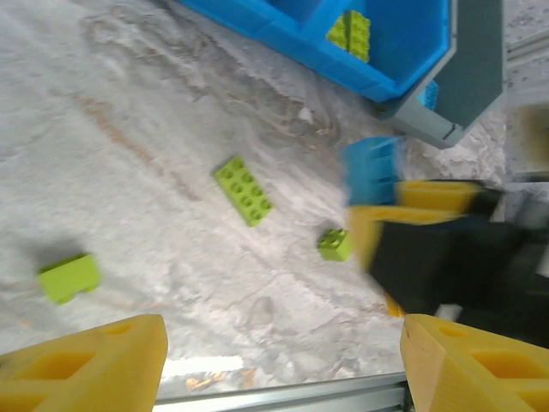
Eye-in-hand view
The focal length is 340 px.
Question: If the small lime-green brick at (334, 244) were spun around to face directly toward the lime green lego at (249, 197), which side of the picture would it be facing, right or left?
Answer: left

Question: If a robot sorting these two by position mixed up its rule and ordered them left-to-right instead of right-to-left, which comes first, the small lime-green brick at (334, 244) or the lime green lego at (249, 197)?
Answer: the lime green lego

Question: Would a gripper entering from the right border of the photo reach the blue bin at (410, 29) sooner than one entering from the left border?
Answer: yes

